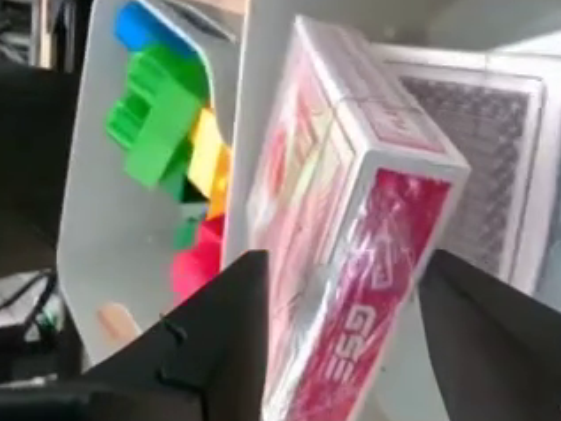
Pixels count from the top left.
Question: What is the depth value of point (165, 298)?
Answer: about 37.0 cm

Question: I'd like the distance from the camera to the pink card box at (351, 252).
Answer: about 10.7 cm

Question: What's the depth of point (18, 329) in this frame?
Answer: about 58.4 cm

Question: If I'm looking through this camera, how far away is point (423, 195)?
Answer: about 10.3 cm

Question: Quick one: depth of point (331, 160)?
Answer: about 11.5 cm

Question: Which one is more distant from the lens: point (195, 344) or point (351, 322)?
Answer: point (351, 322)

